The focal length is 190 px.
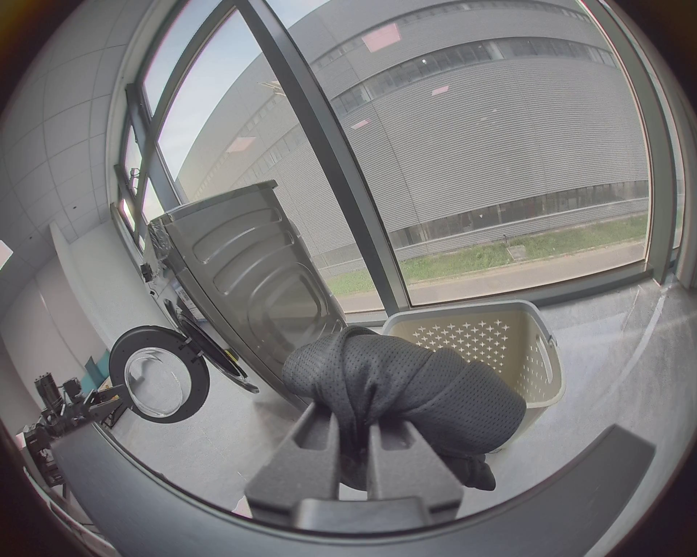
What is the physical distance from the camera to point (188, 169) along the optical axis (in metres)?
1.004

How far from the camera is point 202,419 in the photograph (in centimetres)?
82.3

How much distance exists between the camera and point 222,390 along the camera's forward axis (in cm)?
102.3

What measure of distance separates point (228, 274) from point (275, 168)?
62.9 cm

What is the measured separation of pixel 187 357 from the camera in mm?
597

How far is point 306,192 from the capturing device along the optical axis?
2.560 feet

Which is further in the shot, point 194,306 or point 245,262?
point 245,262

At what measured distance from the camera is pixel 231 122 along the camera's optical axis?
70.3 cm

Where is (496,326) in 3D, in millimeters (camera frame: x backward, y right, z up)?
(-386, 363, -119)

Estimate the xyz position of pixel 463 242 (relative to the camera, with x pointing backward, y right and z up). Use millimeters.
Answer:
(-663, 445, 138)

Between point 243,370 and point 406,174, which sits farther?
point 406,174

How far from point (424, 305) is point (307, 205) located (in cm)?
74.9

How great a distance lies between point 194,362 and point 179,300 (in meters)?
0.475

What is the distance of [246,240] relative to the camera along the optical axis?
0.444 meters

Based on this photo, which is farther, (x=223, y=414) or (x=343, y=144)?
(x=223, y=414)

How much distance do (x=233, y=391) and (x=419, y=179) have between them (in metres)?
1.516

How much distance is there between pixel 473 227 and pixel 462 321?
0.398 meters

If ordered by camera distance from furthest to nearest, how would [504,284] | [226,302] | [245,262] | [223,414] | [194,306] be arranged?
[223,414], [504,284], [245,262], [226,302], [194,306]

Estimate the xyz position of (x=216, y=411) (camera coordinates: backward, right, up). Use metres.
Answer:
(-0.863, -0.827, -0.833)

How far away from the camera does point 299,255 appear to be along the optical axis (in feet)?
1.986

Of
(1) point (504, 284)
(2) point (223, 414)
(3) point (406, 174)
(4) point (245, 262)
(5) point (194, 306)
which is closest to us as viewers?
(5) point (194, 306)

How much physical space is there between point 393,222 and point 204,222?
2.079ft

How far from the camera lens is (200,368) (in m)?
0.628
